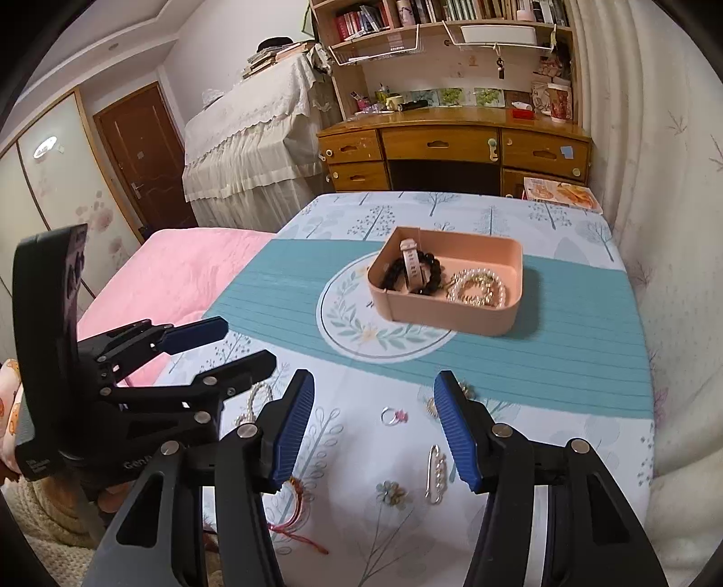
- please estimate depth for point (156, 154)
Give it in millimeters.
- Estimated at 2205 millimeters.
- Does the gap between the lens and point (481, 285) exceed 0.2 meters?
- Yes.
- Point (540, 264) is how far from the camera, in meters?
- Estimated at 0.400 meters.
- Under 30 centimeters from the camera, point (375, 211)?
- No.
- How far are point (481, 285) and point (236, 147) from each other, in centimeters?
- Roughly 201.2 centimeters.
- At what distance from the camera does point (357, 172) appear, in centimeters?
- I'd estimate 137.7 centimeters.
